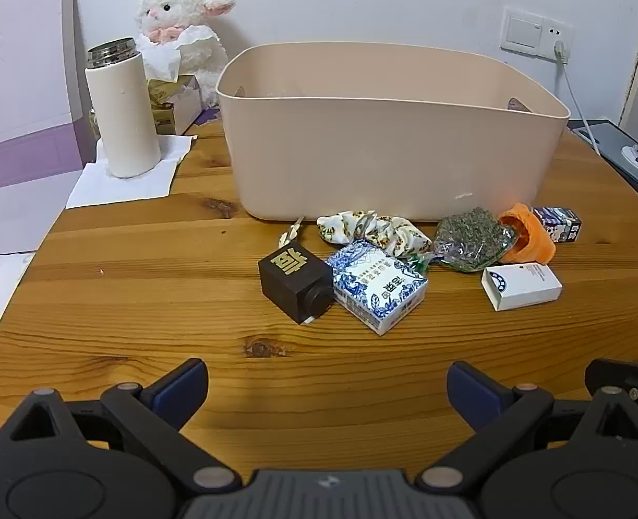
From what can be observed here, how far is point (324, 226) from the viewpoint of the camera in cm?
29.7

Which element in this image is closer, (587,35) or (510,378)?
(510,378)

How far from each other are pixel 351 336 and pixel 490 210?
17.0 cm

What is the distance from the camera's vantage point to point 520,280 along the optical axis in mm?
263

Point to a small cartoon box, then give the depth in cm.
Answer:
[558, 223], 30.6 cm

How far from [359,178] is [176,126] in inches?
11.56

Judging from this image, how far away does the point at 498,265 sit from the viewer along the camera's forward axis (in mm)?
295

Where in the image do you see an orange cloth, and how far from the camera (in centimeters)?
(529, 236), 27.8 centimeters

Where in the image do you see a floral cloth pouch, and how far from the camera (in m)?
(375, 233), 0.278 m

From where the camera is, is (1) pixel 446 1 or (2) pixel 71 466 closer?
(2) pixel 71 466

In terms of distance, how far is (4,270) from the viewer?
64.1cm

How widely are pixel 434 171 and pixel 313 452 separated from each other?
8.44 inches

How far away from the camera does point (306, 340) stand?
0.246 meters

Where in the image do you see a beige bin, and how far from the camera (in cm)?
[391,155], 27.3 cm

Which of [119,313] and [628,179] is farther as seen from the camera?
[628,179]

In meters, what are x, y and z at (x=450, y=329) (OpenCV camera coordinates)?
(0.089, 0.047, 0.250)

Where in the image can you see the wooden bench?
(120, 306)

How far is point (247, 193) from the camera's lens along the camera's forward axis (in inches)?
12.16

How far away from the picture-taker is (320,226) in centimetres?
30.0

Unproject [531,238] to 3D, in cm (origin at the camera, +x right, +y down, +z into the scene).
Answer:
(16.2, -1.7, 26.5)

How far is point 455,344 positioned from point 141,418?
0.211m

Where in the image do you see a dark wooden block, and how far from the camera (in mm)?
[296, 285], 238 mm

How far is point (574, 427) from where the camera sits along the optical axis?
7.8cm
